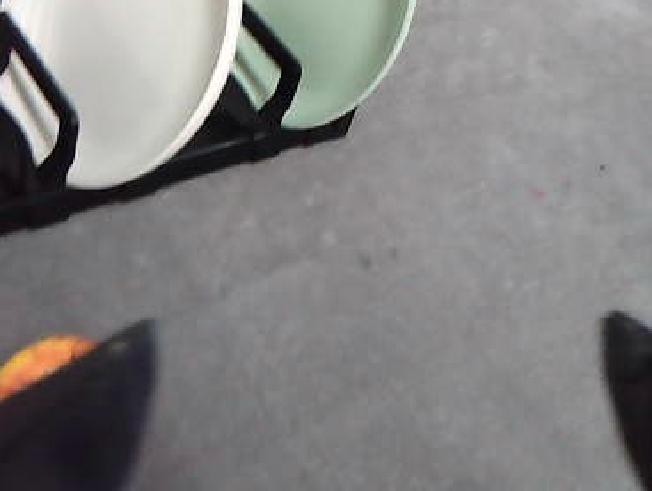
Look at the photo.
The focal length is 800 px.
What's the distance to pixel (68,93) from the camera position?
Answer:
524 millimeters.
Need the closer of pixel (510,283) and pixel (86,415) to the camera.
Answer:
Pixel (86,415).
Let me know whether pixel (453,237) is farther from the camera than 1000 millimeters.
Answer:
No.
Work out how far pixel (105,189) is from pixel (68,93).
Answer:
67 millimeters.
Does pixel (105,189) sit beyond the 1000 millimeters mark from the camera?
Answer:
No.
Tell me the distance from the viewpoint to pixel (645,221).
Answer:
665 millimeters.
